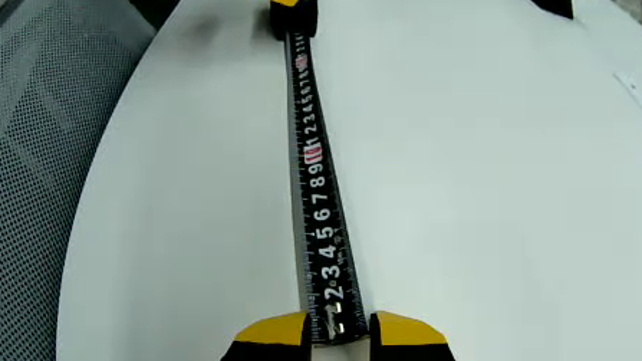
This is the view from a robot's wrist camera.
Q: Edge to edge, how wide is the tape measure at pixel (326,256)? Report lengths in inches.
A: 1.0 in.
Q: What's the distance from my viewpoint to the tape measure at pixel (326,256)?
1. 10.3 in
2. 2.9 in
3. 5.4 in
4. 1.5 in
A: 3
